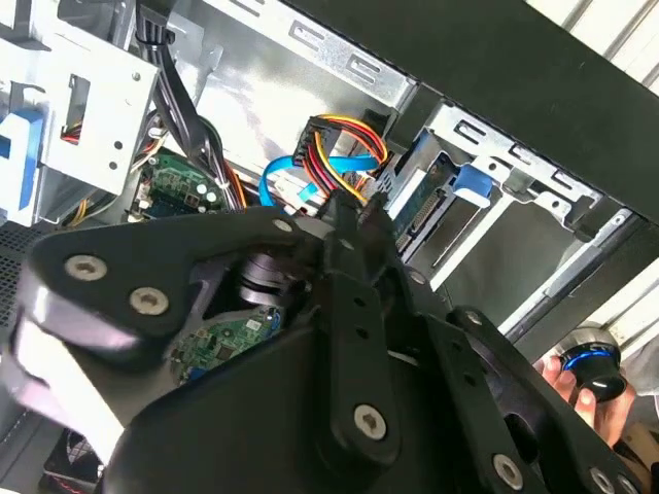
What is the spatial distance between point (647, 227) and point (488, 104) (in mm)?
91

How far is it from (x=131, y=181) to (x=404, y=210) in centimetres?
25.2

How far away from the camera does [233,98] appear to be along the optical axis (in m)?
0.316

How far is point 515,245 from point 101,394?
25.1 cm

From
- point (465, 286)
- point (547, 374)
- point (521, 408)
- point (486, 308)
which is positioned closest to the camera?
point (521, 408)

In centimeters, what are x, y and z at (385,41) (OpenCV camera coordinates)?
(1.9, -6.7, 13.3)

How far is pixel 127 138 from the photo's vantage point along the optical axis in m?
0.167

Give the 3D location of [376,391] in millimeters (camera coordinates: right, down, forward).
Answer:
(8, 25, 69)

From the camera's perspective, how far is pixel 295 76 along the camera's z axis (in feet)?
1.004

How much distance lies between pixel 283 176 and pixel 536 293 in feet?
0.610

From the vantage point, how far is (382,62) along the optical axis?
0.140 meters

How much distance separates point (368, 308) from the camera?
9.1 cm

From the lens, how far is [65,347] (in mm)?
63

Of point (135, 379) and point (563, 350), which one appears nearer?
point (135, 379)

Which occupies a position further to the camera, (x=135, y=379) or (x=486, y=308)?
(x=486, y=308)

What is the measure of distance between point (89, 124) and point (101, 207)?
0.200m

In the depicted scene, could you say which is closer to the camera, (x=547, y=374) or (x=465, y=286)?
(x=465, y=286)

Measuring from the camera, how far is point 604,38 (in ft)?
0.963

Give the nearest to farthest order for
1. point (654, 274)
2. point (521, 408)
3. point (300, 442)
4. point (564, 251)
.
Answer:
point (300, 442), point (521, 408), point (564, 251), point (654, 274)

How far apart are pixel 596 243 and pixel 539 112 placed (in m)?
0.074

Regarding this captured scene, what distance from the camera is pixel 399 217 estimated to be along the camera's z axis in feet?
0.657

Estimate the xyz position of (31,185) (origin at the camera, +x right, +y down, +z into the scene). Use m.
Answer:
(-0.128, -0.026, 0.175)

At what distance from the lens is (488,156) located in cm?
16.8
